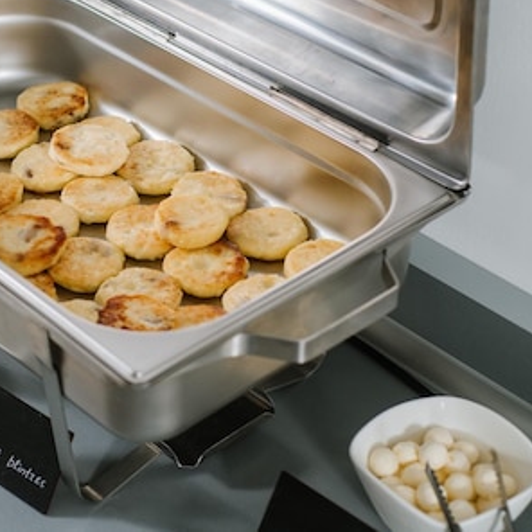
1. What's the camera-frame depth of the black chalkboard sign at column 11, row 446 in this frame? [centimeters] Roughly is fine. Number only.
154
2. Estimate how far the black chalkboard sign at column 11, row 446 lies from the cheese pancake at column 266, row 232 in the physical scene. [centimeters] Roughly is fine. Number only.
26
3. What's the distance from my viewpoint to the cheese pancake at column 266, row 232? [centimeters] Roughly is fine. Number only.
159
